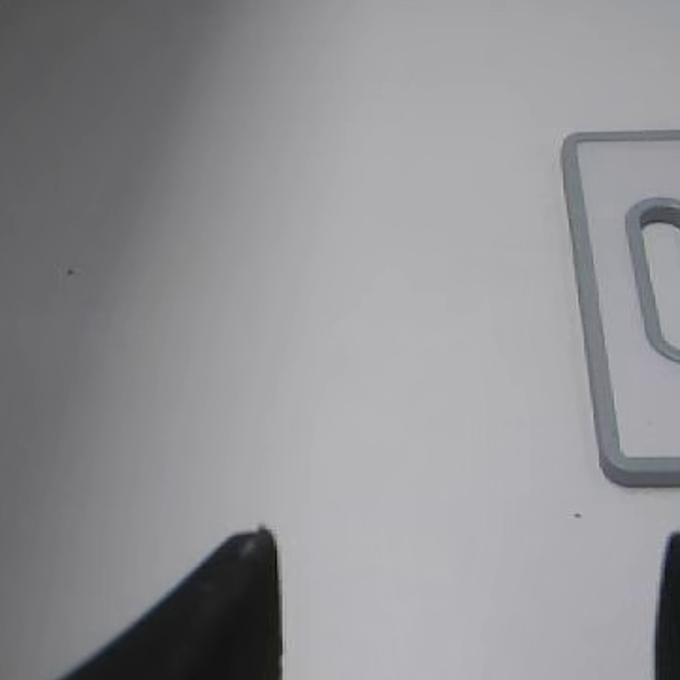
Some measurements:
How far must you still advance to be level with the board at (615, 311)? 32 centimeters forward.
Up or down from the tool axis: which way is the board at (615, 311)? Shift down.
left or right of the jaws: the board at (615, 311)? Looks like right.
